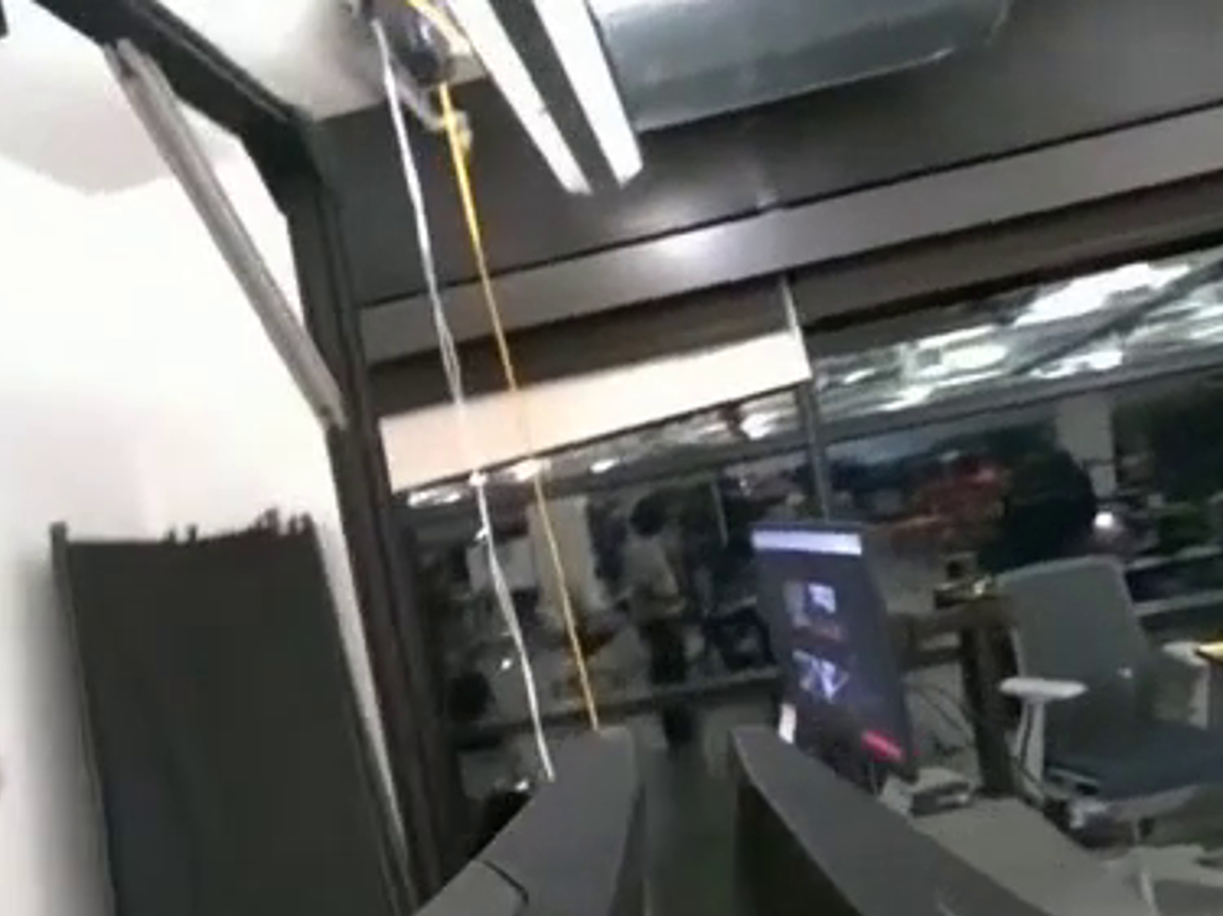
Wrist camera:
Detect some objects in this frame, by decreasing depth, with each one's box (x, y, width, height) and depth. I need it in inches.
- fluorescent ceiling light: [939, 342, 69, 30]; 153.9 in
- fluorescent ceiling light: [535, 0, 107, 186]; 95.3 in
- black computer monitor: [750, 522, 166, 260]; 59.6 in

